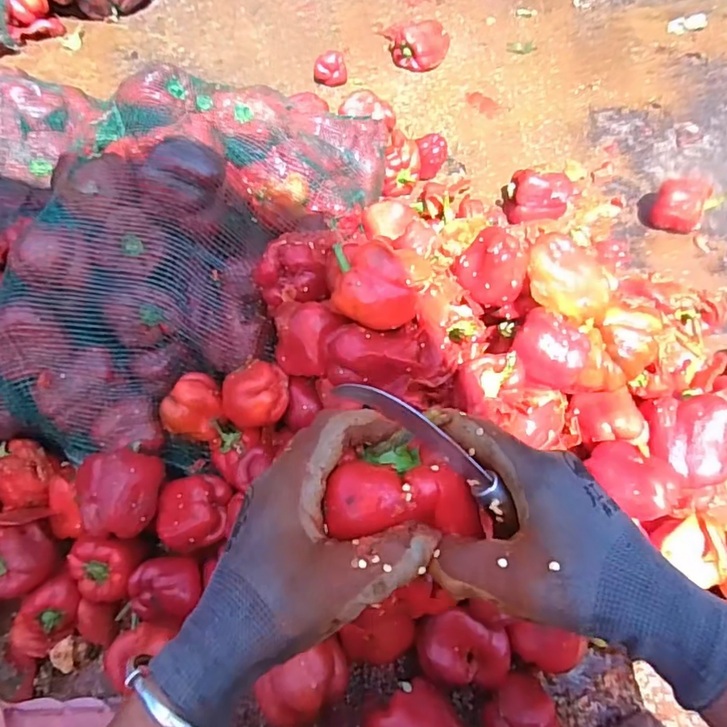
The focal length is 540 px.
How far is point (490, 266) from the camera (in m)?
0.590
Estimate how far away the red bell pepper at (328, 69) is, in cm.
127.1
